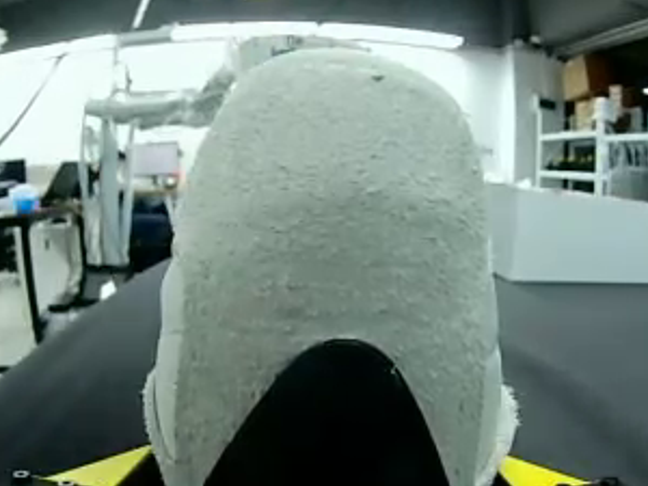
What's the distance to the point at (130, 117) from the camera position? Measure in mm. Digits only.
1806

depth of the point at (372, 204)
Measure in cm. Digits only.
7.0

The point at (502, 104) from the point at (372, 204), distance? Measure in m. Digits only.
5.310

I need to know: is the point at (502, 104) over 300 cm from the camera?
yep

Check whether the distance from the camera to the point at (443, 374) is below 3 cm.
nope

